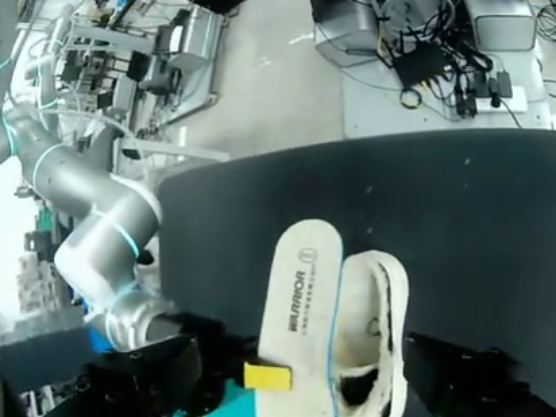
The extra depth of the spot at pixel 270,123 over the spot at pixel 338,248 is 123.3 cm.
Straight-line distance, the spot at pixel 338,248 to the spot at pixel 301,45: 144.0 cm.
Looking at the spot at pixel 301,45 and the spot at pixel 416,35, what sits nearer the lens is the spot at pixel 416,35.
